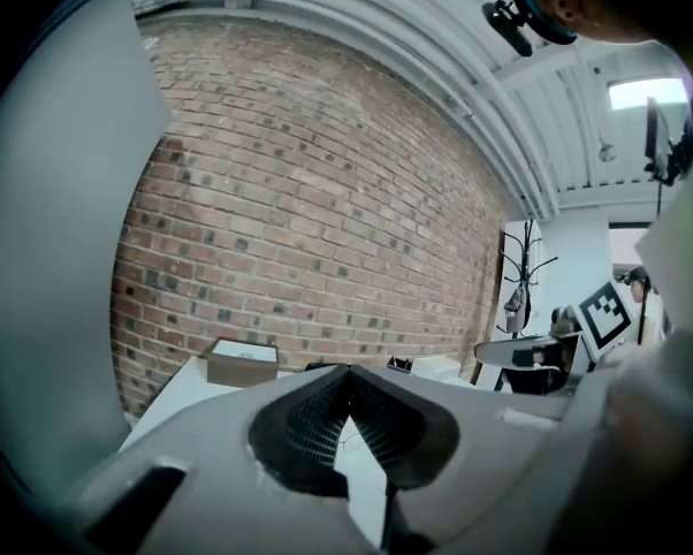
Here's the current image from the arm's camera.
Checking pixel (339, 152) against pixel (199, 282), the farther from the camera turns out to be pixel (339, 152).
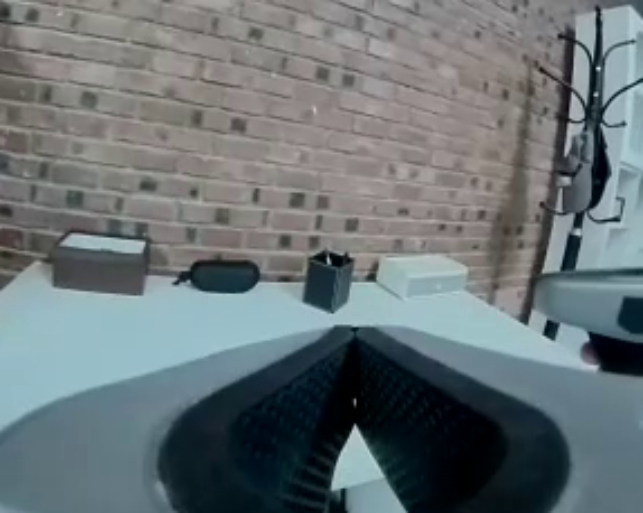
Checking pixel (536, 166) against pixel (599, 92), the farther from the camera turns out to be pixel (536, 166).
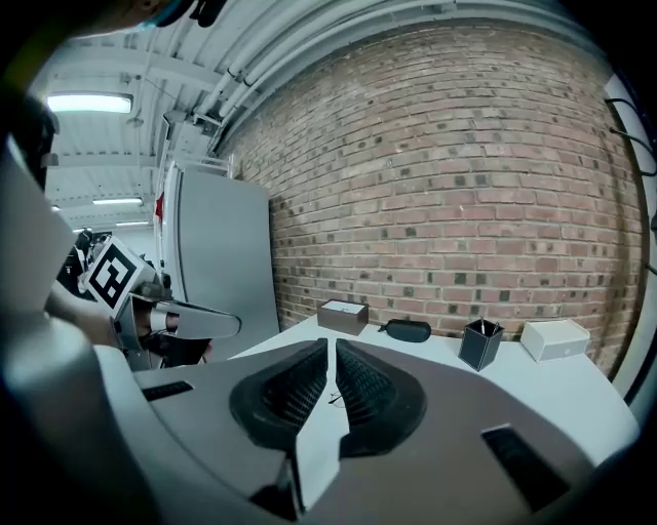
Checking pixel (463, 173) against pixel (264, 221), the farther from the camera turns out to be pixel (264, 221).
